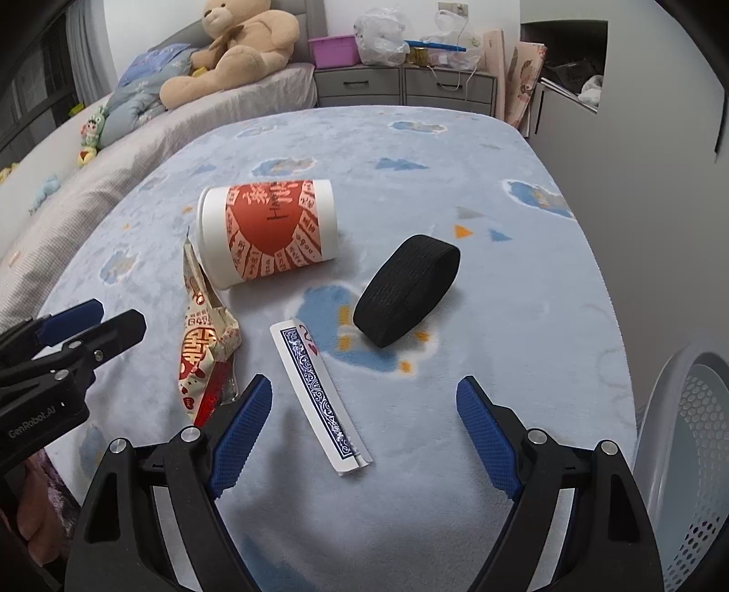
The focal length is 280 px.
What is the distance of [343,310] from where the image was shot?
6.52 inches

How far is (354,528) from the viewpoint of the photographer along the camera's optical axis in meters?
0.095

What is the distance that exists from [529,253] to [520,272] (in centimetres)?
2.5

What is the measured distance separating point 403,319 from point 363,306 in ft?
0.095

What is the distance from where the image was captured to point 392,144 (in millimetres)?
311

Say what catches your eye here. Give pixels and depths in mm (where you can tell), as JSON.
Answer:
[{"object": "folded card", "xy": [319, 396], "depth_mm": 123}, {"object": "black band", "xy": [406, 292]}, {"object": "blue blanket", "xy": [501, 283], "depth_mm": 169}, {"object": "wrapper", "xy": [205, 337]}, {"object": "white basket", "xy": [693, 437]}, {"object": "tipped paper cup", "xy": [269, 232], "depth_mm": 146}]

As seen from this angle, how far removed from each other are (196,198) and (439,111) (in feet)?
1.420

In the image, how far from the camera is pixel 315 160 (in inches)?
11.73

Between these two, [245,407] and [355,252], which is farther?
[355,252]

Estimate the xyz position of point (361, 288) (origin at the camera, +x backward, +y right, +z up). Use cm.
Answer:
(-17.4, -0.2, 1.0)

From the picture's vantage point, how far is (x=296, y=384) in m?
0.125

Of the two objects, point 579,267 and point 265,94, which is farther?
point 265,94

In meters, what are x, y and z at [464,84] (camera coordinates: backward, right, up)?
(-1.001, 0.489, 1.089)

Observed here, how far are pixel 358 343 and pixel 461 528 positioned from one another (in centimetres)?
11.1

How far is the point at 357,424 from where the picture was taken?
12.5 cm

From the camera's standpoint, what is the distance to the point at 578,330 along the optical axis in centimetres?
14.1

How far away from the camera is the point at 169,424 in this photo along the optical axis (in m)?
0.126
